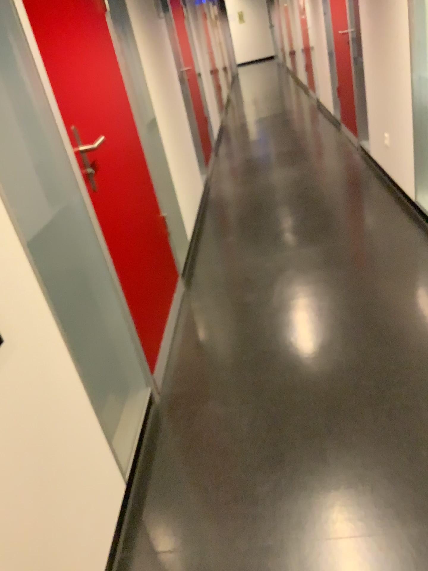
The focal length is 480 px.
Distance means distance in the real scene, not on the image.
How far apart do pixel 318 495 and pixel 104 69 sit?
1874 mm

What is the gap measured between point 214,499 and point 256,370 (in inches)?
25.9

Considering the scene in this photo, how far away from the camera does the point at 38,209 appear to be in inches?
50.4

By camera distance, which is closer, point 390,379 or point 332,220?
point 390,379

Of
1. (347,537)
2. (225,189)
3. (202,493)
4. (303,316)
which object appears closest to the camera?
(347,537)

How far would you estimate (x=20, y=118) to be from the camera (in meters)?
1.50

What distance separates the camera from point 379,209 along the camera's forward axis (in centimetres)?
334

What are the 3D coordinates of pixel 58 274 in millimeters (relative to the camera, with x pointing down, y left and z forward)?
(-14, 447, 1389)

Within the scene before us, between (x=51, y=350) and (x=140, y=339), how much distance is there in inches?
33.4

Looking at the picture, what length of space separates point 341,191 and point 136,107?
1895mm

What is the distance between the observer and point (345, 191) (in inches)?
150

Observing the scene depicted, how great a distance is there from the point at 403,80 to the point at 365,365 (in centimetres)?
179

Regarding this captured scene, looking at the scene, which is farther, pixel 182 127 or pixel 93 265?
pixel 182 127

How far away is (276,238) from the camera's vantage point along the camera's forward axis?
331 cm

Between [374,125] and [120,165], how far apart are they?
243cm

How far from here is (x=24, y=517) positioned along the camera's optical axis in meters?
1.02

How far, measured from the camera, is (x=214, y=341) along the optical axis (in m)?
2.38

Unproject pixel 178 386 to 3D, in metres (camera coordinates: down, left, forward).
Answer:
(0.47, 0.15, 2.13)

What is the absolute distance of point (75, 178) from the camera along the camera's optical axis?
62.9 inches

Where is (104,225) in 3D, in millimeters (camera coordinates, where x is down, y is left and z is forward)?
(-210, 422, 1876)

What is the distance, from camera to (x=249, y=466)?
1640 mm

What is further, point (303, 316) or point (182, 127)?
point (182, 127)

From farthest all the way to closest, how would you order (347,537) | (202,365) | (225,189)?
(225,189)
(202,365)
(347,537)
